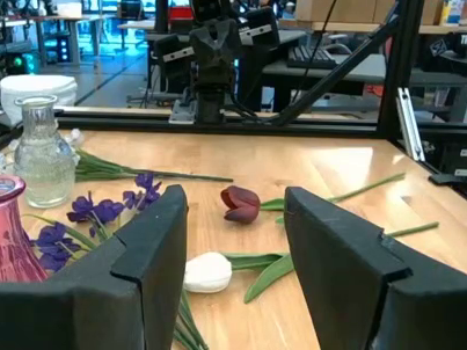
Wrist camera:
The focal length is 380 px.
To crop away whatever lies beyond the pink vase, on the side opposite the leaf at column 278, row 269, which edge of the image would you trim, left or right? left
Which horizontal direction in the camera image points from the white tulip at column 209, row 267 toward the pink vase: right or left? left
